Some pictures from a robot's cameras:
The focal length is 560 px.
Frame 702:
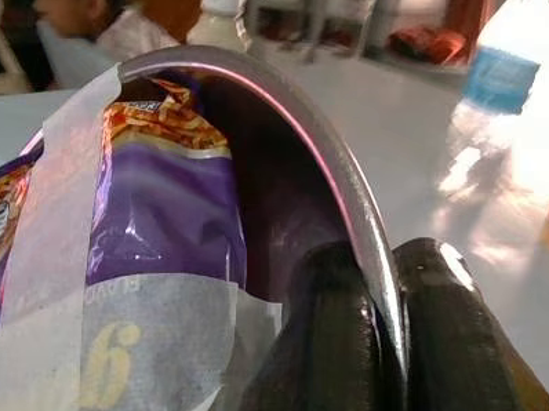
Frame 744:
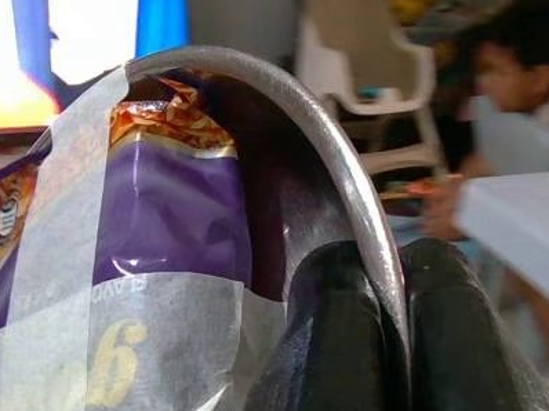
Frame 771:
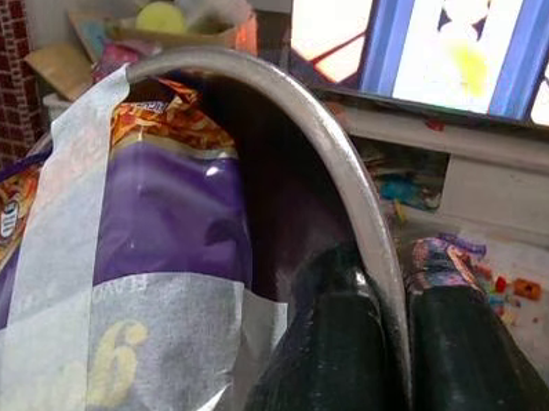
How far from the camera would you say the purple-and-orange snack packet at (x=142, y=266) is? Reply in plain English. 4.4 in or so.
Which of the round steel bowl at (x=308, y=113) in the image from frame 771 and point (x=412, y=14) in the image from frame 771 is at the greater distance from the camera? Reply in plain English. Probably point (x=412, y=14) in the image from frame 771.
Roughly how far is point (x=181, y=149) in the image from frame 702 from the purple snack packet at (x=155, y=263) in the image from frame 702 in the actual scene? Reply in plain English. 1.1 in
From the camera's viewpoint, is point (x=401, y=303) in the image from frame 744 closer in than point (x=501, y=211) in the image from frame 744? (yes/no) yes
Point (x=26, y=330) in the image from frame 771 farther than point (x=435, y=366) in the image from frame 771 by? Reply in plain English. by 2.4 in
